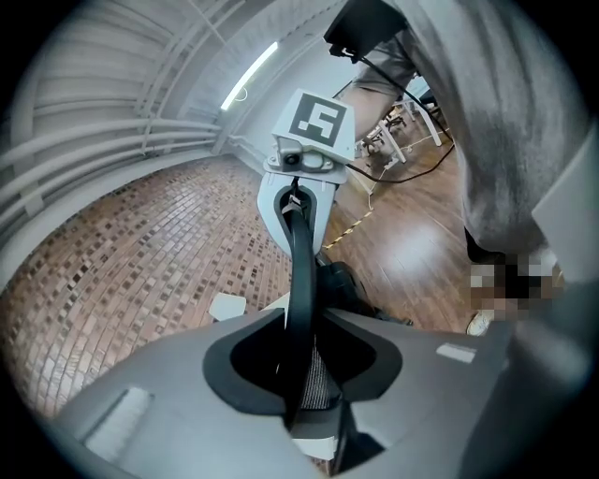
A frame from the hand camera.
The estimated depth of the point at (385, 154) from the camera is 1.991 m.
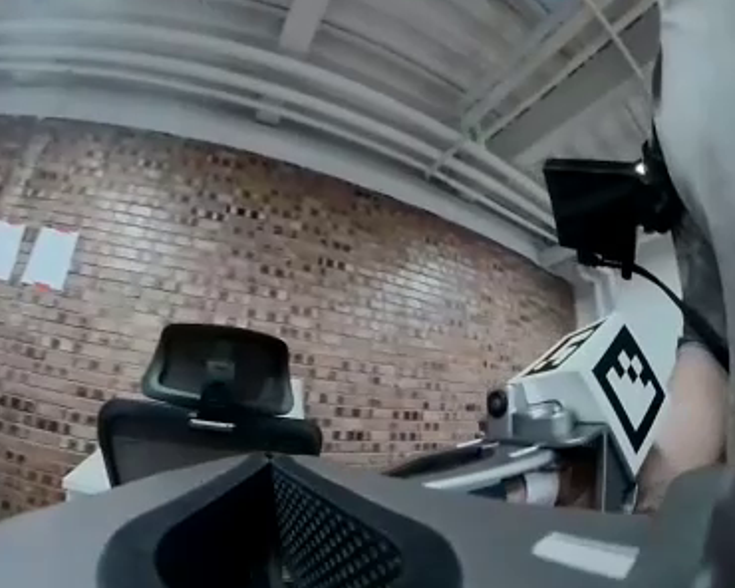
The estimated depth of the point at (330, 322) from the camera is 1.520 m.
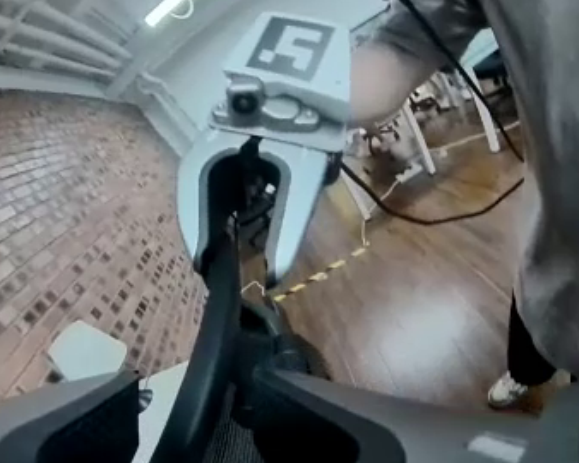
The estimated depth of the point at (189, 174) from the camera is 0.171 m.
